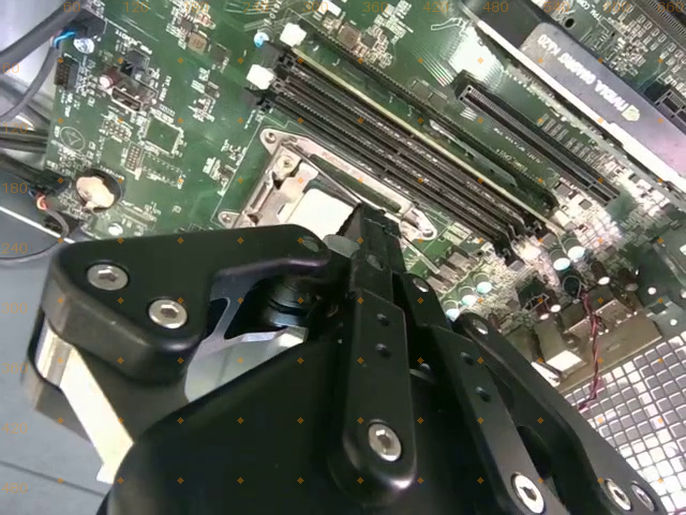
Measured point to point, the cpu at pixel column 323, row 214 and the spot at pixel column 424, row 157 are 2.3 inches apart.
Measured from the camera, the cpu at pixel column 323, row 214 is 8.6 inches away.
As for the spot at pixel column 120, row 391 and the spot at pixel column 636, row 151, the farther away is the spot at pixel column 636, row 151.
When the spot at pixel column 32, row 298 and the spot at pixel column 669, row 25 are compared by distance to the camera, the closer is the spot at pixel column 669, row 25.
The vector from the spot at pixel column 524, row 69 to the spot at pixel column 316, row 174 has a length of 4.5 inches.
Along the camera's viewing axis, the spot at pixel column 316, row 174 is 8.1 inches out.
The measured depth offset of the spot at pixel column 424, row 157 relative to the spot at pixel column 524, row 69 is 3.5 inches.
